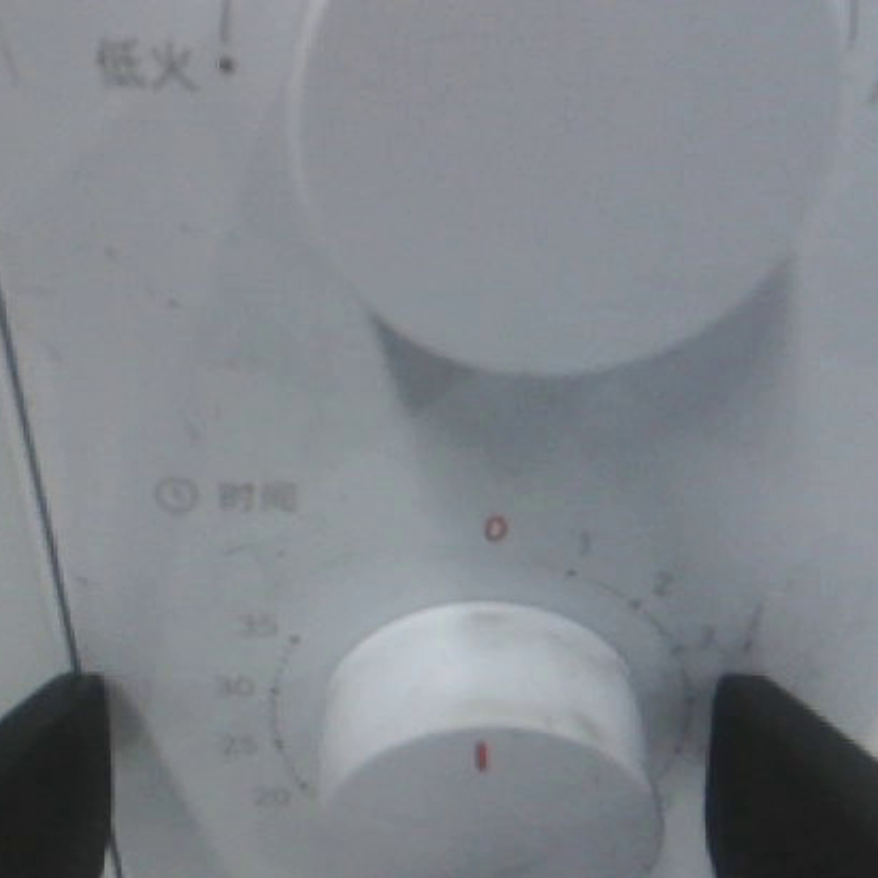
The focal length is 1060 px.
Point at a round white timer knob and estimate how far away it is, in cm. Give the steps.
Pixel: (489, 804)
Opposite edges: (323, 802), (643, 738)
Size in the image = √((643 - 323)² + (802 - 738)²) = 326 px
Actual size ≈ 3.4 cm
Distance = focal length × actual size / size in the image = 1060 × 3.4 / 326 = 11.1 cm
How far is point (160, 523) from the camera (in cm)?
11.0
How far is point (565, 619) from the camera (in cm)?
11.6
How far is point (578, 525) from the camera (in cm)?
10.9
